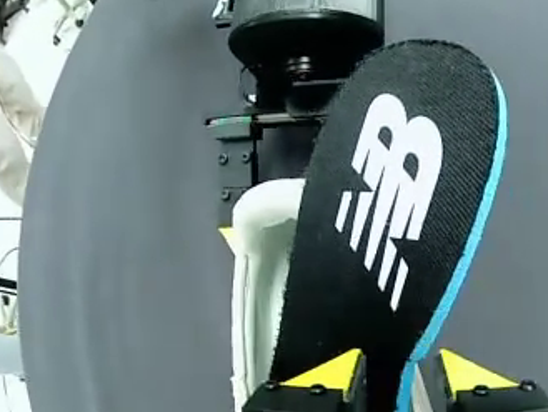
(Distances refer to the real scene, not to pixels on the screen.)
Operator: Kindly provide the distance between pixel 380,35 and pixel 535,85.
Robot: Approx. 202 millimeters.
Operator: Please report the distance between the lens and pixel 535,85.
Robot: Approx. 223 millimeters.
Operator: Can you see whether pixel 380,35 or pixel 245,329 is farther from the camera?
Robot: Pixel 245,329.
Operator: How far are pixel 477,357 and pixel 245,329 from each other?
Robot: Approx. 150 millimeters.
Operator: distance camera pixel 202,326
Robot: Approx. 242 millimeters.
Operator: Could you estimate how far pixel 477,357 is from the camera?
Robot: Approx. 181 millimeters.
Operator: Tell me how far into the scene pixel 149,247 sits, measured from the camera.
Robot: Approx. 274 millimeters.
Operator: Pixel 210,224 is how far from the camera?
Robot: Approx. 262 millimeters.
